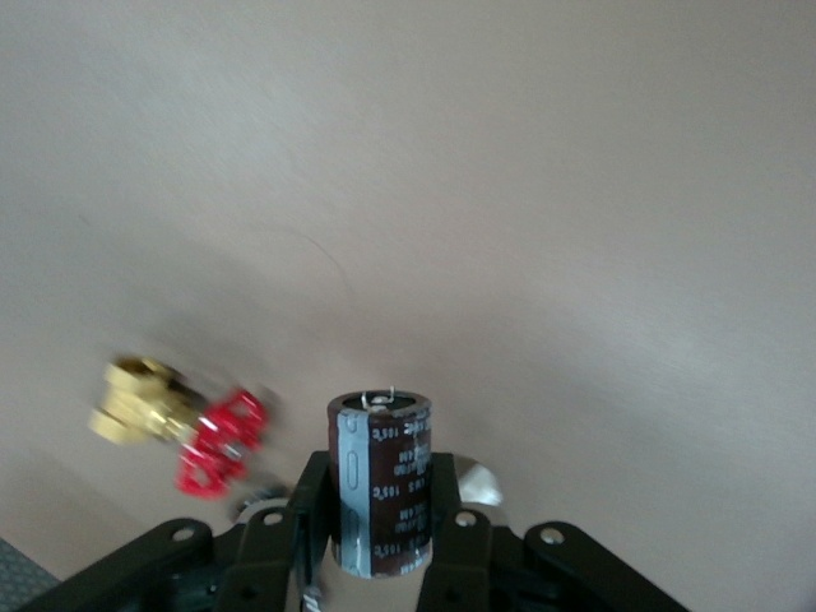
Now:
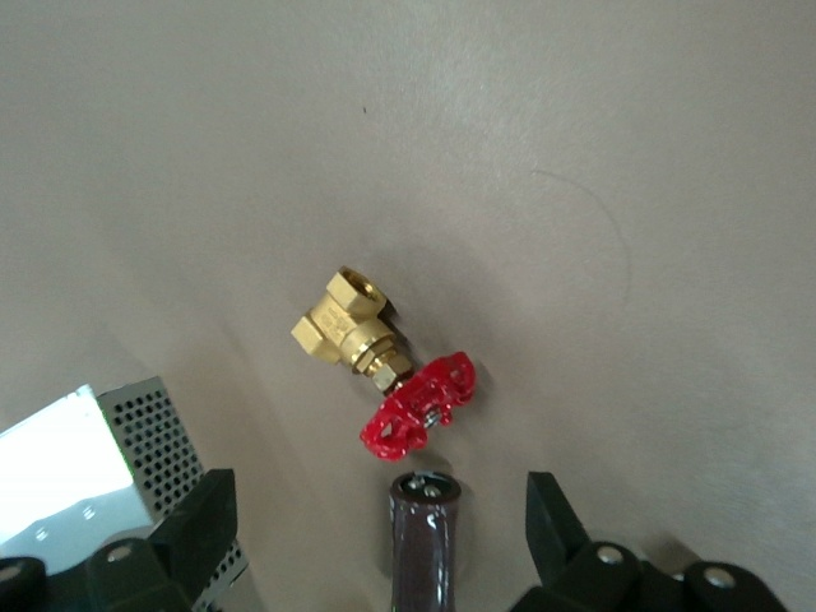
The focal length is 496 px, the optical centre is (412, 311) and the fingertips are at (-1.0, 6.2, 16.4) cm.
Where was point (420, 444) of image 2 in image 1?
[239, 472]
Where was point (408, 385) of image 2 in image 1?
[202, 436]
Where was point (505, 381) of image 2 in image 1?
[290, 394]
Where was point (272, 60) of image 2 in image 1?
out of view
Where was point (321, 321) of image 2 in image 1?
[115, 411]
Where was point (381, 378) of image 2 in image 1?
[184, 437]
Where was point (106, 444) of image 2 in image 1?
out of view
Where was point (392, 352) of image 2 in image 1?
[187, 412]
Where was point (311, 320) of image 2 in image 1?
[105, 413]
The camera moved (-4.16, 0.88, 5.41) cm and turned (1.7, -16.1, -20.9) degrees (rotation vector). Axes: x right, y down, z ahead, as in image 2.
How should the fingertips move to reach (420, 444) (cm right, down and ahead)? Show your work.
Match in image 1: (239, 472)
Lens distortion: small
Without the rotation = (239, 472) rotated by (-1.7, 16.1, 20.9) degrees = (336, 433)
Shift in x = 336 - 420 = -84 px
Pixels from centre = 336 - 412 = -76 px
Depth = (focal length * move right - pixels from centre * move ahead) / shift = (496 * (-4.16) - (-76) * 5.41) / (-84) = (-2063.36 - (-411.16)) / (-84) = -1652.2 / (-84) = 19.7 cm
Right of the camera = (x - centre x) * depth / focal length = (420 - 412) * 19.7 / 496 = 0.3 cm
Down from the camera = (y - centre y) * depth / focal length = (444 - 311) * 19.7 / 496 = 5.3 cm
From the fingertips = (right, down, depth) - fingertips = (0.3, 5.3, 19.7) - (-1.0, 6.2, 16.4) = (1.3, -0.9, 3.3) cm
Between the fingers? no
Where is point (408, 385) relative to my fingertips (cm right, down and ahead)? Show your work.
Match in image 1: (202, 436)
Lens distortion: small
Without the rotation = (202, 436) rotated by (-1.7, 16.1, 20.9) degrees = (319, 388)
Shift in x = 319 - 408 = -89 px
Pixels from centre = 319 - 412 = -93 px
Depth = (focal length * move right - pixels from centre * move ahead) / shift = (496 * (-4.16) - (-93) * 5.41) / (-89) = (-2063.36 - (-503.13)) / (-89) = -1560.23 / (-89) = 17.5 cm
Right of the camera = (x - centre x) * depth / focal length = (408 - 412) * 17.5 / 496 = -0.1 cm
Down from the camera = (y - centre y) * depth / focal length = (385 - 311) * 17.5 / 496 = 2.6 cm
From the fingertips = (right, down, depth) - fingertips = (-0.1, 2.6, 17.5) - (-1.0, 6.2, 16.4) = (0.9, -3.6, 1.1) cm
Between the fingers? no
